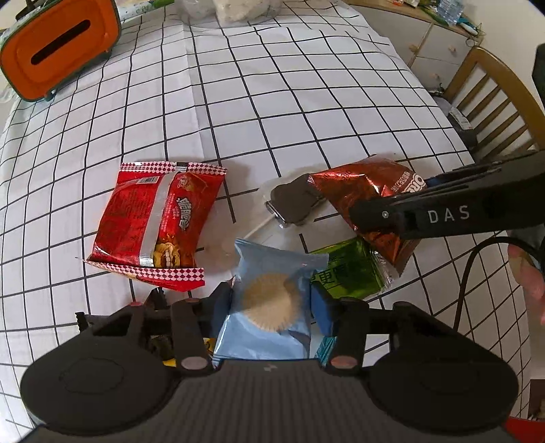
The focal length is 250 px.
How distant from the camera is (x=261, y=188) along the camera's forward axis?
215mm

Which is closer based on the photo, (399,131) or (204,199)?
(204,199)

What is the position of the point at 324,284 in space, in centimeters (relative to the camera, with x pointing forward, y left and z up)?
(17.2, -3.7, -4.0)

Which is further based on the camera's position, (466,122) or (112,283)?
(466,122)

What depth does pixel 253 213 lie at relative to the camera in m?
0.208

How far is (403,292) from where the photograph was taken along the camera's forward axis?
7.62 inches

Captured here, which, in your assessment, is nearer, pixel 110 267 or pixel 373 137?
pixel 110 267

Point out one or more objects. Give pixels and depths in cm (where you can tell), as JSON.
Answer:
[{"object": "wooden chair", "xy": [493, 99]}, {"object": "orange tissue box", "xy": [57, 51]}, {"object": "green packet", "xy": [351, 269], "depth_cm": 17.7}, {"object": "red noodle snack pack", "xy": [159, 222], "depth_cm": 16.3}, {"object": "light blue cupcake packet", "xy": [268, 306], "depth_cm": 13.8}]

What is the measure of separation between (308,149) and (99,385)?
0.767ft

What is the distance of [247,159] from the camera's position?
224 millimetres

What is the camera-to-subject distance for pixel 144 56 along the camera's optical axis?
0.902 ft

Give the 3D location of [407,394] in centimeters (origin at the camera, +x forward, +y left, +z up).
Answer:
(4.4, -3.2, -3.9)

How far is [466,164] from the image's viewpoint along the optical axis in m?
0.250

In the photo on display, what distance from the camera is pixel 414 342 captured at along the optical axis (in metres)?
0.062

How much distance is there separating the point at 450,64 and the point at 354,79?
0.692 meters

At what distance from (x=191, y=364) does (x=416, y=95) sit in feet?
1.276

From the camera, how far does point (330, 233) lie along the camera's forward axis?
0.207 meters
